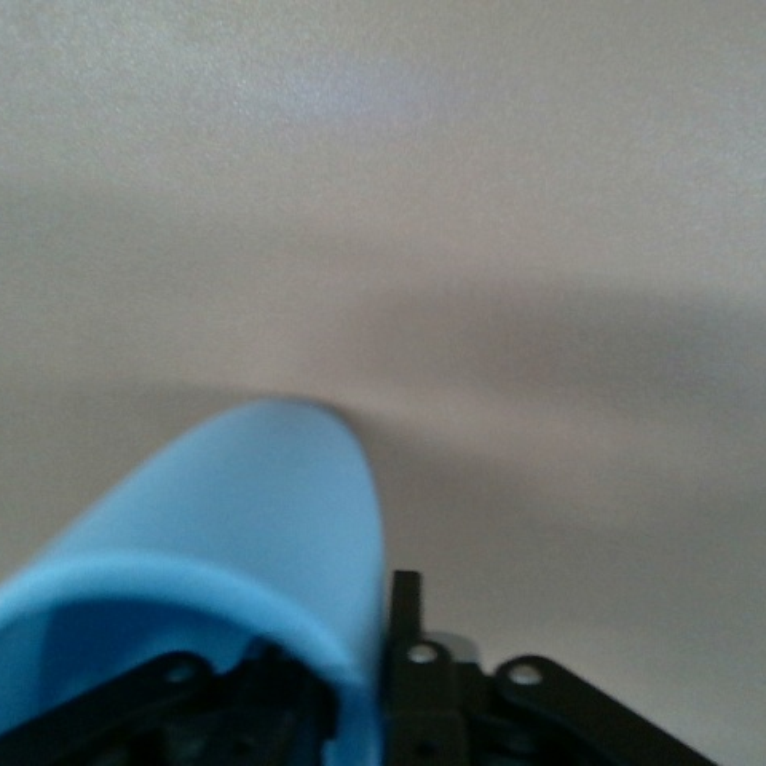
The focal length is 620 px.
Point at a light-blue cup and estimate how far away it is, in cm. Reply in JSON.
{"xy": [243, 535], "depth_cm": 11.9}
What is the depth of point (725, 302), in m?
0.19
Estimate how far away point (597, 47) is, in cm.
16.5
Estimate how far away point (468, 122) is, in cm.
17.1
